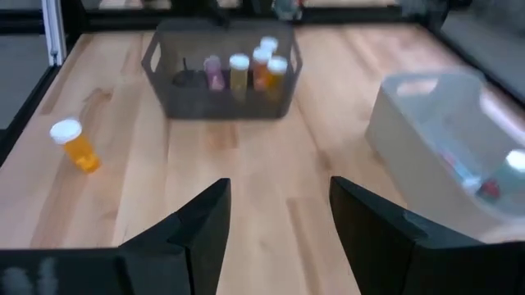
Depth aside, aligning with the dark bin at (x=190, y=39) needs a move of 116 mm to the left and 64 mm up.
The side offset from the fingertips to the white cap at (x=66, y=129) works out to 206 mm to the left.
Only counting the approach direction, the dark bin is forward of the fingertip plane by 331 mm.
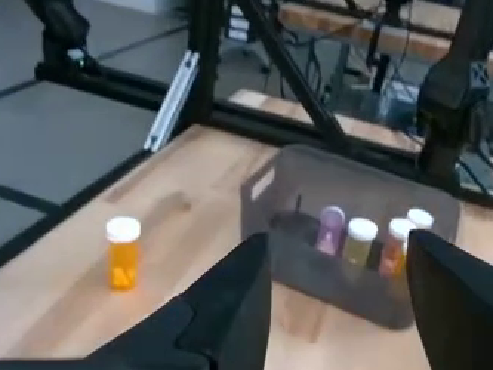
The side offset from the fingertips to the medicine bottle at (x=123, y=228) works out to 156 mm to the left.
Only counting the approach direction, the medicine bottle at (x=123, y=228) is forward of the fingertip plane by 252 mm.
